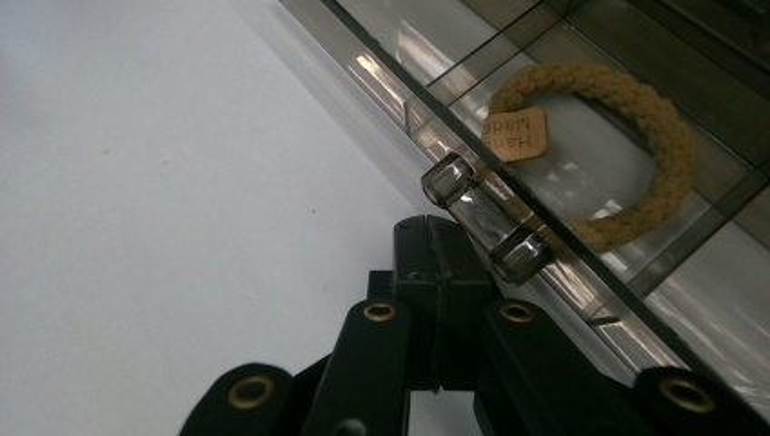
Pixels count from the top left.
Determine the physical width of the small tag seen at (x=514, y=129).

about 14 mm

Quick one: depth of the small tag seen at (x=514, y=129)?

about 93 mm

